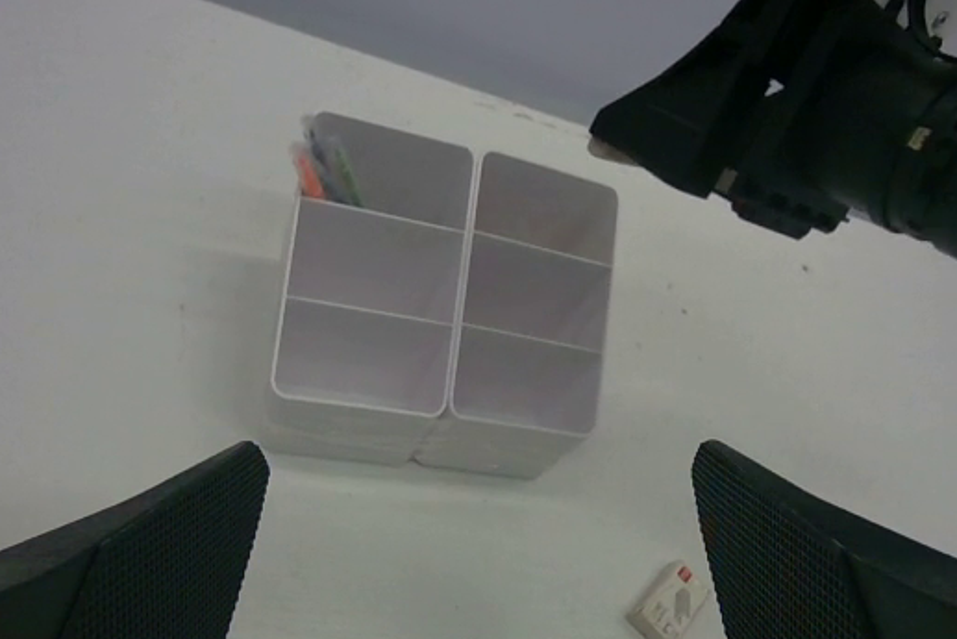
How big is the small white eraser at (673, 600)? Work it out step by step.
True size ~ 5.2 cm
Endpoints: (646, 637), (693, 575)
Size in pixels = sqrt((693 - 646)**2 + (637 - 575)**2) = 78 px
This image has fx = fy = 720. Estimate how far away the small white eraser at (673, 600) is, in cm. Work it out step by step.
Depth = focal length * true size / size in pixels = 720 * 5.2 / 78 = 48.0 cm
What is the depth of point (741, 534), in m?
0.123
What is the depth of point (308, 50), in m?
0.617
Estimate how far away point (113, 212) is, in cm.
46.5
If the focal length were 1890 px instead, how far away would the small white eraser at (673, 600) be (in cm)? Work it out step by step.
Depth = focal length * true size / size in pixels = 1890 * 5.2 / 78 = 126.0 cm
